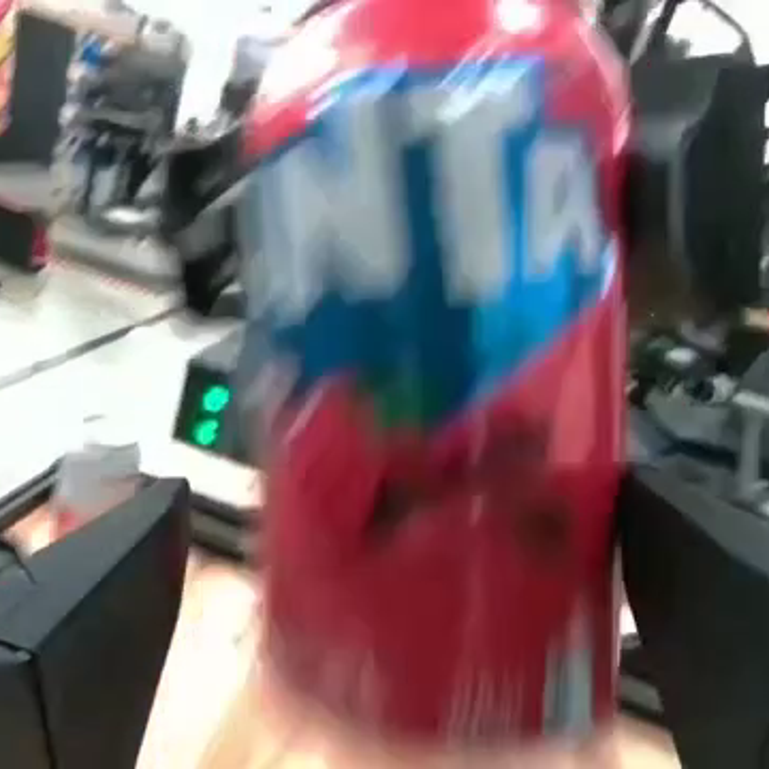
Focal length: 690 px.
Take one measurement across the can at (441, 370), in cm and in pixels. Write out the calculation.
Physical size ≈ 5.0 cm
Edges: (255, 368), (624, 373)
Size in pixels = √((624 - 255)² + (373 - 368)²) = 369 px
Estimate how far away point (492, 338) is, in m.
0.09
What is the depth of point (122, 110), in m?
5.33
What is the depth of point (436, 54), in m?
0.09
